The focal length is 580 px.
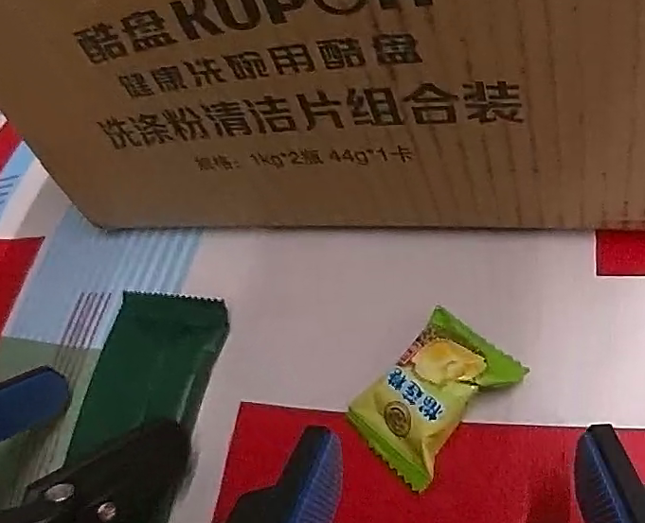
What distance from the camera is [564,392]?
0.14 metres

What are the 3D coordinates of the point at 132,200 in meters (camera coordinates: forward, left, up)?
(0.218, 0.074, 0.024)

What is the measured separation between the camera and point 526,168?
0.15 m

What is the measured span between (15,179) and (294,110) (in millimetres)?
258

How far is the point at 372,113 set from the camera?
0.15 meters

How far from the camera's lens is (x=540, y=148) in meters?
0.14

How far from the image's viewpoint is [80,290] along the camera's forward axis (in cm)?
24.1

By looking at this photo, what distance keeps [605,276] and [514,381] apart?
4.4 cm

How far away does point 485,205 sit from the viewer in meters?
0.16

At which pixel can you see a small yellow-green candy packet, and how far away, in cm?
(436,392), 14.1 cm

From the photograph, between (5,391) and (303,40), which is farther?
(5,391)

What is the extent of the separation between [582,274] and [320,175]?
0.272 feet

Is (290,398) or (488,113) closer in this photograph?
(488,113)

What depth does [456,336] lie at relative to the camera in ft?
0.50

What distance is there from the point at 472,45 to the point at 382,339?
0.09 metres

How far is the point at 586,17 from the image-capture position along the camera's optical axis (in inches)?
4.05

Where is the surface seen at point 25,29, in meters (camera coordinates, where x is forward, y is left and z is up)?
(0.152, 0.094, 0.069)

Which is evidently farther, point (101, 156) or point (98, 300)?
point (98, 300)

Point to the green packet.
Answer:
(156, 359)
